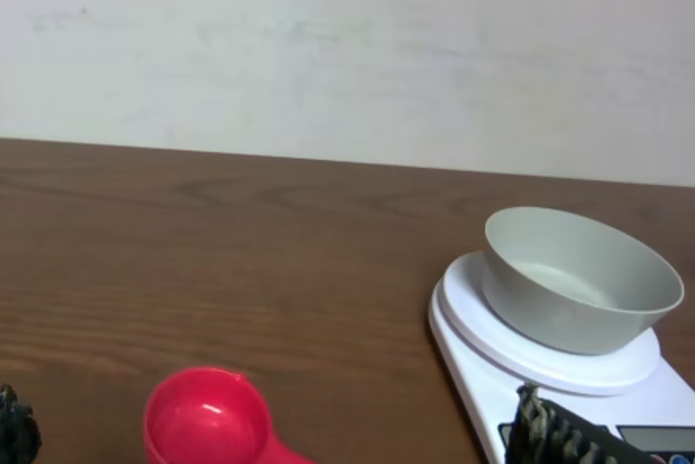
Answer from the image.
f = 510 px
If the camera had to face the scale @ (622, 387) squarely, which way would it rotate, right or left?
right
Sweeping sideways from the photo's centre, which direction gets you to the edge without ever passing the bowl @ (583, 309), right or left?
left
